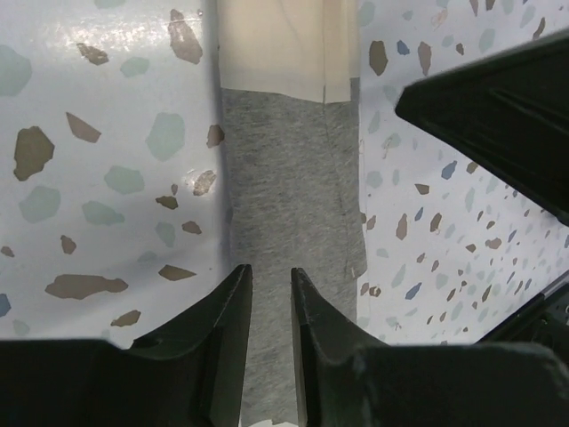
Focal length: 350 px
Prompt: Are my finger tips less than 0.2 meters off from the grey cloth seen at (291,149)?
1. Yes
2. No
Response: 1.

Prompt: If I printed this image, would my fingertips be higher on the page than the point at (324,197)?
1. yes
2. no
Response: 2.

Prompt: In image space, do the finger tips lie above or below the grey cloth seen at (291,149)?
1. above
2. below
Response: 2.

